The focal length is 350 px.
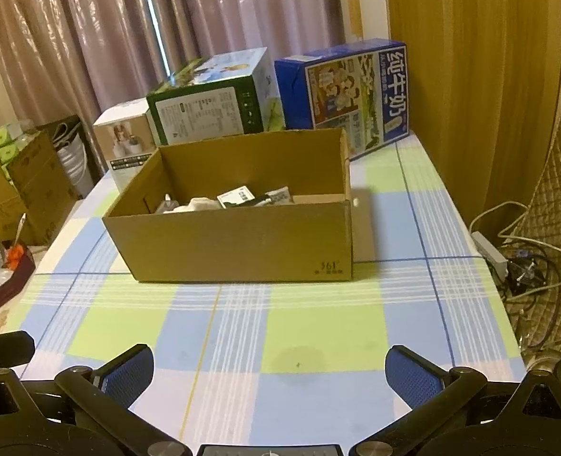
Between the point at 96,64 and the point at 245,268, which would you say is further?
the point at 96,64

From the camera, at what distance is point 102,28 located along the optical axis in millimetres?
1369

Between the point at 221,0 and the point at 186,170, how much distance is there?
1144 millimetres

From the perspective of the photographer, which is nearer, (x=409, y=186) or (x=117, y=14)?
(x=409, y=186)

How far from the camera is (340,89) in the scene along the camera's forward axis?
0.629m

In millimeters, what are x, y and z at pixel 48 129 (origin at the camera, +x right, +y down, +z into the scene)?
(-1190, -543, 1523)

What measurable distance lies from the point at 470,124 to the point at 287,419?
0.831 m

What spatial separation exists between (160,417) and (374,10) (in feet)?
3.182

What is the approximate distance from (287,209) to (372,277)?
162 mm

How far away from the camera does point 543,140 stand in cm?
80.9

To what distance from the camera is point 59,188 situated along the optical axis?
140.5 cm

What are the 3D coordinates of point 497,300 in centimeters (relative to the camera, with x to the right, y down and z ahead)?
(29.1, 9.0, 40.7)

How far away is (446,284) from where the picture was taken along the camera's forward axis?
0.445 meters

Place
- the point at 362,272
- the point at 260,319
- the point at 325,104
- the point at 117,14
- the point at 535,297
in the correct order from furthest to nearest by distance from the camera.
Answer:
the point at 117,14 → the point at 535,297 → the point at 325,104 → the point at 362,272 → the point at 260,319

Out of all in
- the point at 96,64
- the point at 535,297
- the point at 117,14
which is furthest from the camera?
the point at 96,64

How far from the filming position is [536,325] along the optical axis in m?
0.698

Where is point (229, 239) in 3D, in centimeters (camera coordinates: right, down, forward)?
(-6.4, 1.4, 45.3)

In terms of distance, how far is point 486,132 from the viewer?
0.817 metres

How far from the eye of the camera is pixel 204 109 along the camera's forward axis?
60.8 centimetres

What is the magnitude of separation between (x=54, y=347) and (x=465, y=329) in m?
0.581

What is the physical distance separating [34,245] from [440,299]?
4.702ft

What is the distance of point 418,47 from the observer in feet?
2.323

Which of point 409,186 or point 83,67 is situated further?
point 83,67
